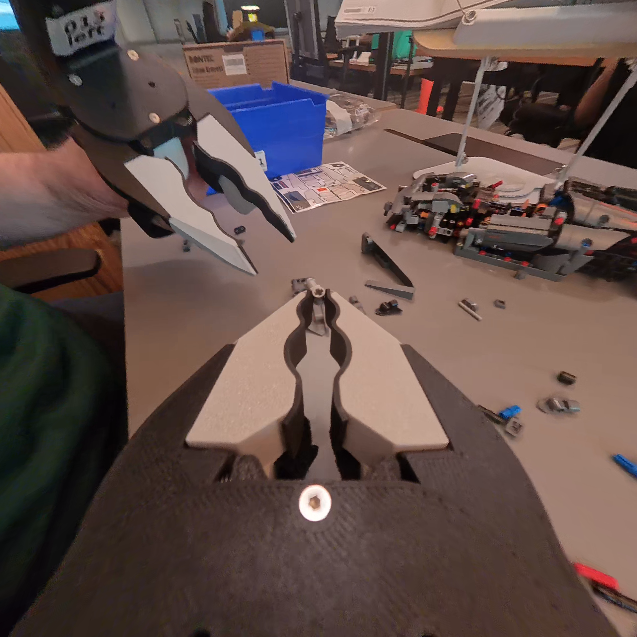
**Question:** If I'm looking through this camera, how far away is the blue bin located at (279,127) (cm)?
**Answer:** 41.7

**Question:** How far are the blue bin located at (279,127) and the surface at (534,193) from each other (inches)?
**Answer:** 15.4

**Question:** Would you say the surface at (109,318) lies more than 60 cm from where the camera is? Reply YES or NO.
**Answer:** NO

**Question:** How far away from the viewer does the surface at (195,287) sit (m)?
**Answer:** 0.282

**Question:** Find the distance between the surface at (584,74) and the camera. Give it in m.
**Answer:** 1.199

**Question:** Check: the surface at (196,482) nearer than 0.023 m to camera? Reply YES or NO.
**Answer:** NO

